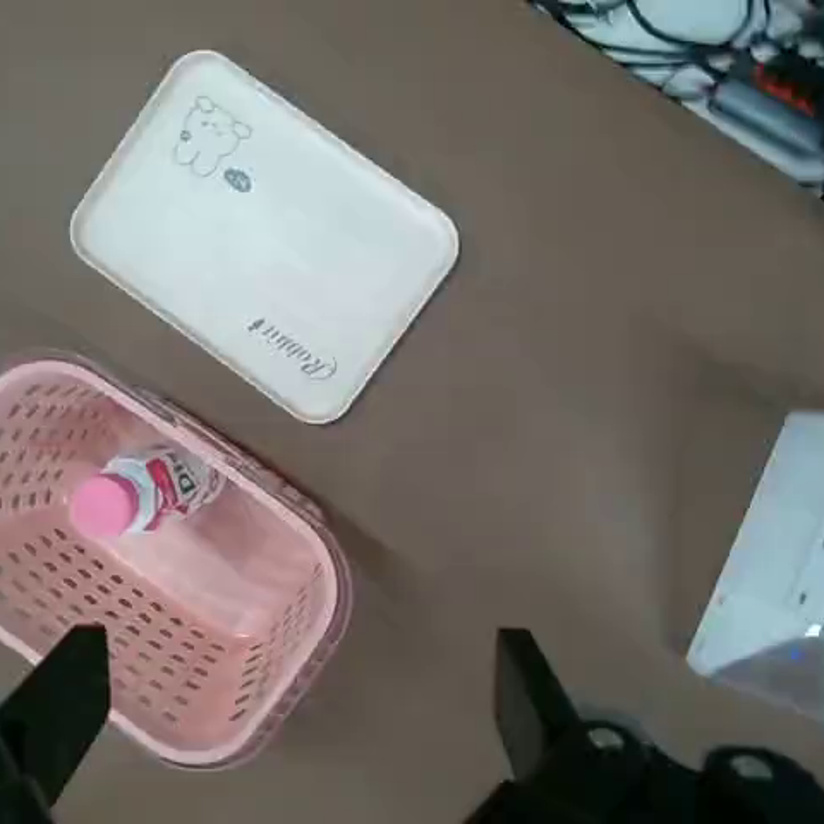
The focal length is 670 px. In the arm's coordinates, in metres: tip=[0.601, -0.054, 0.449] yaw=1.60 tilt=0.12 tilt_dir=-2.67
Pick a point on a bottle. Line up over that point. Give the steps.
Bottle: pixel (157, 484)
Going straight down, the gripper lands at: (366, 468)
Error right in the picture ≈ -0.138 m
Error up in the picture ≈ 0.003 m
Picture right, in the arm's axes = (cos(yaw), sin(yaw)) = (cos(1.60), sin(1.60)) = (-0.029, 1.000)
Picture up, in the arm's axes = (-sin(yaw), cos(yaw)) = (-1.000, -0.029)
Move = error right × picture right + error up × picture up = -0.138 × (-0.029, 1.000) + 0.003 × (-1.000, -0.029) = (0.001, -0.138) m
Goal = tip + move = (0.601, -0.054) + (0.001, -0.138) = (0.602, -0.192) m
Distance to move = √(0.001² + (-0.138)²) = 0.138 m
Lined up before the move (within 0.02 m)? 0.138 ≥ 0.02, so no
